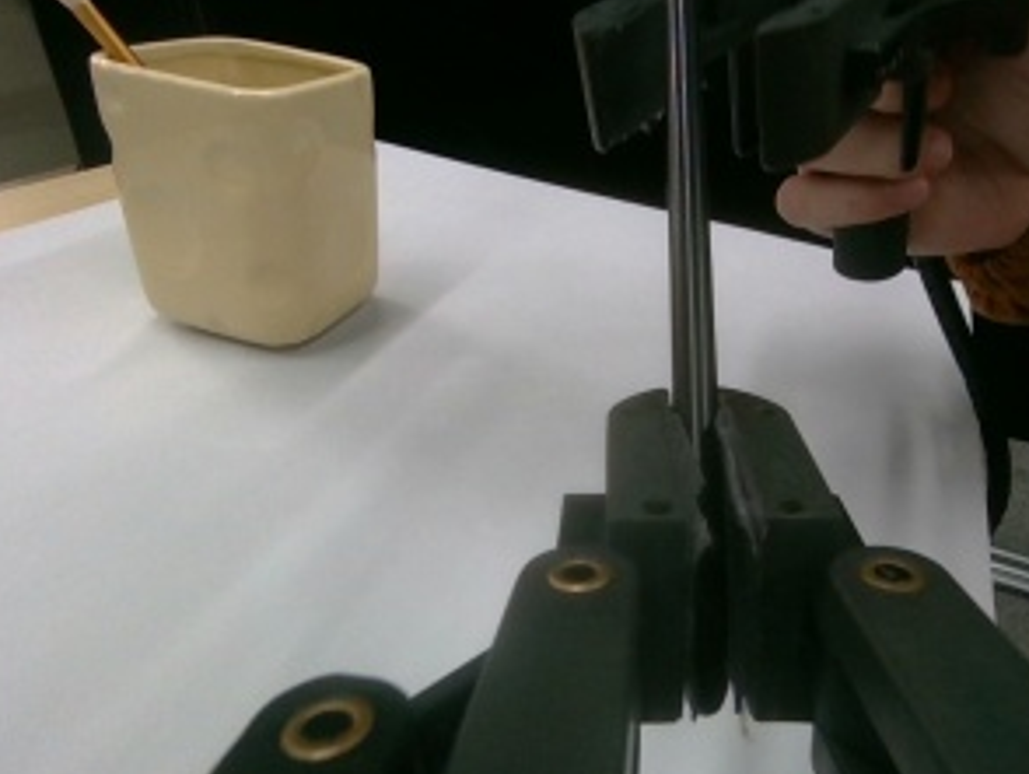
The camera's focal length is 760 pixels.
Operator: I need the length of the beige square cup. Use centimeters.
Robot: Approx. 13.6 centimetres
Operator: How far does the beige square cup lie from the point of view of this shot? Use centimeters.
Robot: Approx. 27.1 centimetres
